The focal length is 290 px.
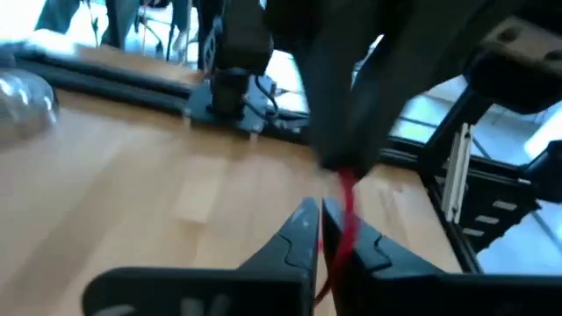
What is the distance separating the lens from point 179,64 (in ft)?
1.892

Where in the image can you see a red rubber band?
(349, 216)

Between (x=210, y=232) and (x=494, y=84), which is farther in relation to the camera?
(x=210, y=232)

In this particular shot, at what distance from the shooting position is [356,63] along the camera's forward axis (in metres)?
0.074

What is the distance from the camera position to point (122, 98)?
0.446m

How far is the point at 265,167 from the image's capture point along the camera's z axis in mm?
419

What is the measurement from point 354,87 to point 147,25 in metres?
2.580

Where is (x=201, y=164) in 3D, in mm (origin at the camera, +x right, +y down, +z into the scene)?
(-113, 5, 392)

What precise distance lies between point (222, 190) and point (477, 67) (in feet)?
0.984

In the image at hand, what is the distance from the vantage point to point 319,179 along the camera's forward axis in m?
0.426

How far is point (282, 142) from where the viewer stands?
0.473 m

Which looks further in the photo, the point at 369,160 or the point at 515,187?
the point at 515,187

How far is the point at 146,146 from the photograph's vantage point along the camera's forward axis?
15.44 inches

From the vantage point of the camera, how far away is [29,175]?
314 mm

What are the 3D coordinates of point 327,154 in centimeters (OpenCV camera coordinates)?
(1.0, -0.1, 6.9)

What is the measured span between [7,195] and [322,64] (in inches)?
14.66

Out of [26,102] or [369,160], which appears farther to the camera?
[26,102]

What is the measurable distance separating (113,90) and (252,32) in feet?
0.805
